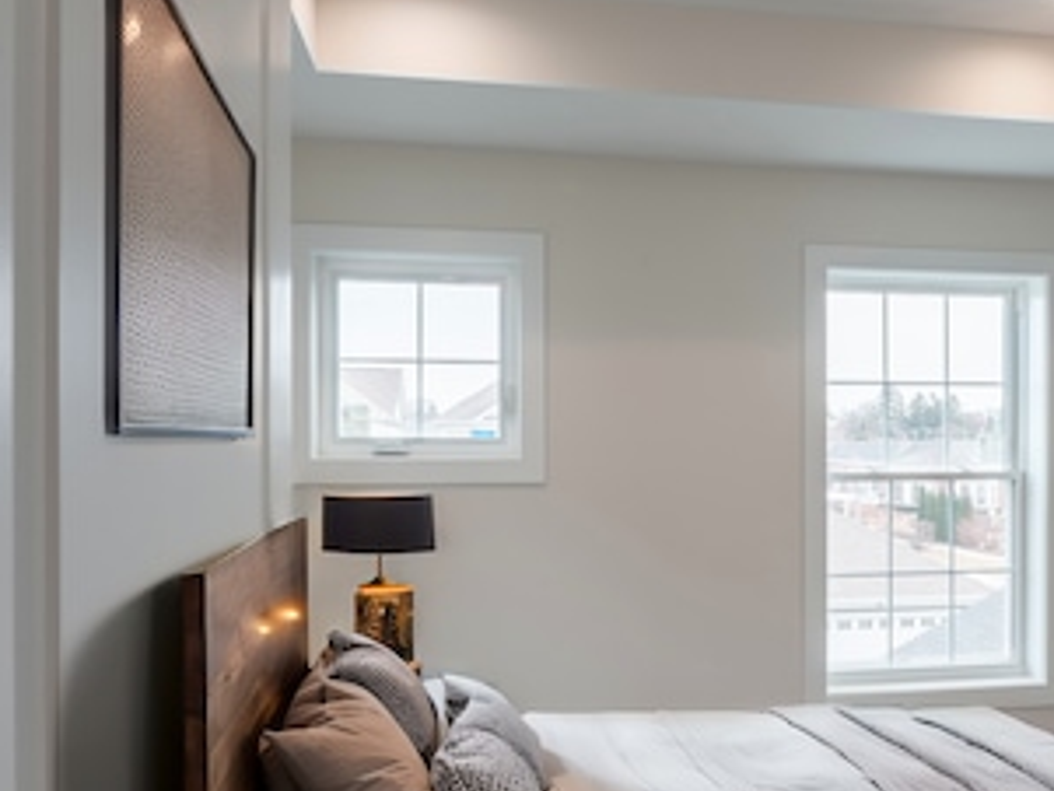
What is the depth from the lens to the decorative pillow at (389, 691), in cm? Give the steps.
Edge pixels: (329, 636), (441, 734)
True size parallel to the image plane ≈ 31.5 cm
Size in pixels = √((441 − 329)² + (734 − 636)²) = 149 px
Focal length ≈ 1010 px
Distance = focal length × true size ÷ size in pixels = 1010 × 31.5 ÷ 149 = 213.5 cm
